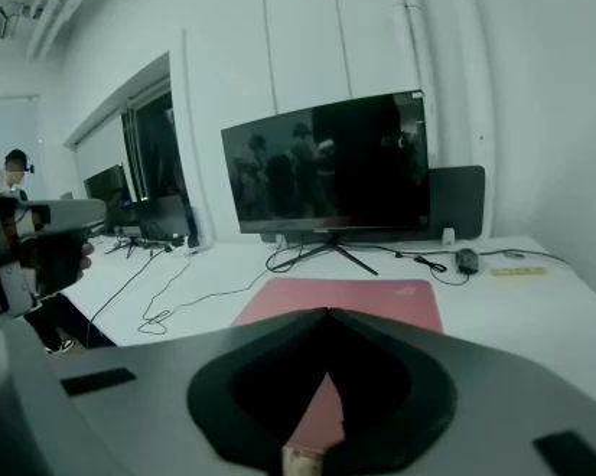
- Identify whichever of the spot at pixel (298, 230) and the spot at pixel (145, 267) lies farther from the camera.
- the spot at pixel (145, 267)
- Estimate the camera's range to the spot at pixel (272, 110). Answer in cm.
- around 79.0 cm
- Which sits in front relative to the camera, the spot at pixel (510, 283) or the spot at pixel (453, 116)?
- the spot at pixel (510, 283)
